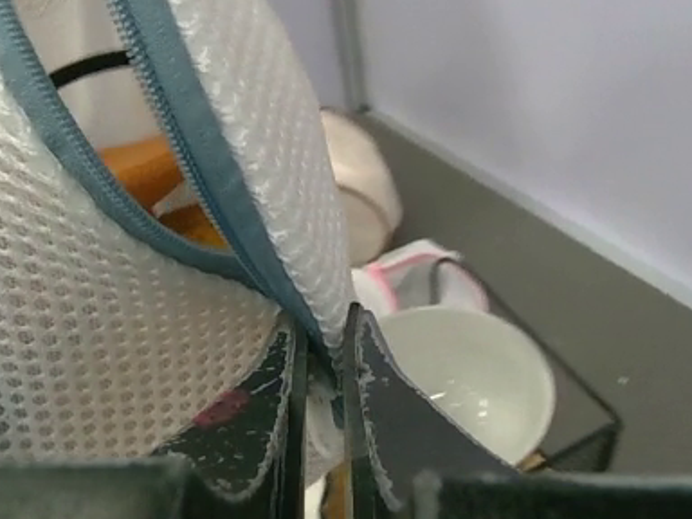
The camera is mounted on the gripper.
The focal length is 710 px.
Operator: Say the depth of pixel (110, 197). Answer in mm.
Robot: 131
Operator: Guess how far pixel (453, 211) is from the lens. Answer in mm.
Robot: 848
Operator: How far apart, point to point, are pixel (271, 245) and pixel (150, 65)? Answer in mm.
Robot: 35
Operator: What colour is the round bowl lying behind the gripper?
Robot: White
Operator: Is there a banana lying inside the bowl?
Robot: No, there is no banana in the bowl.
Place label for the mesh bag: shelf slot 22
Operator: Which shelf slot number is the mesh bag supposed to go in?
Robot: The mesh bag should go in shelf slot 22.
Operator: Find the distance between the zip at (166, 65) and the camera. Answer in mm.
Robot: 110
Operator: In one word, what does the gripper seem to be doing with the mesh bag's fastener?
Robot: Zipping
